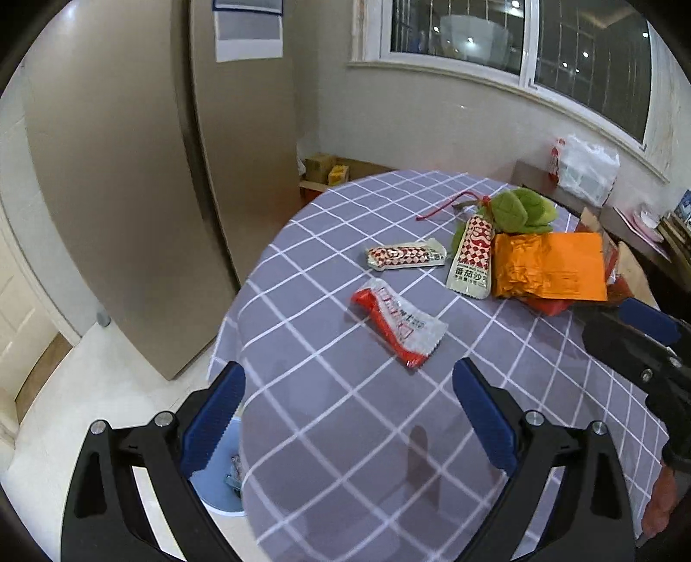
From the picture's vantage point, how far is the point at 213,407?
7.7 centimetres

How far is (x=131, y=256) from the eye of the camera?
1.743 ft

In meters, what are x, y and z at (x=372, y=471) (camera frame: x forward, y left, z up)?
(0.109, -0.012, -0.091)

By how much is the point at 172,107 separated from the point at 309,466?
30.46 inches

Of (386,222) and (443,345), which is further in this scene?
(386,222)

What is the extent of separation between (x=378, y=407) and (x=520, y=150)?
1189 millimetres

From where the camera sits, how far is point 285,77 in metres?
0.71

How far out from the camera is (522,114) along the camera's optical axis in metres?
0.73

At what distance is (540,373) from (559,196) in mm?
770

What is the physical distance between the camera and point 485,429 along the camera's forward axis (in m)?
0.08

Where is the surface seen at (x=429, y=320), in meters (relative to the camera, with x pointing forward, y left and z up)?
(0.177, -0.057, -0.022)

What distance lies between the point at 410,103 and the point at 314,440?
1276 mm

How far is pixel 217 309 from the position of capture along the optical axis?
91.8 centimetres

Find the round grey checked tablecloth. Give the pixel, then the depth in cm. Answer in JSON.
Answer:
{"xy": [432, 432], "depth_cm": 12.4}

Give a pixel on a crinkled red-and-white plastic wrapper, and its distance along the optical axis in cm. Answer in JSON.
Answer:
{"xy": [400, 326], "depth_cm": 16.9}

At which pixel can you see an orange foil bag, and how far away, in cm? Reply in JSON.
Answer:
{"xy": [549, 264], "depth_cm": 16.5}

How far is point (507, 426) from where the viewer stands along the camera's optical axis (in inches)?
2.52

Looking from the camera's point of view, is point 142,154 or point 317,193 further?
point 317,193

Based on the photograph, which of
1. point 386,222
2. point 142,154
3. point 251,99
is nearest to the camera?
point 386,222

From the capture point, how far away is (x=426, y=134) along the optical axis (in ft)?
3.36
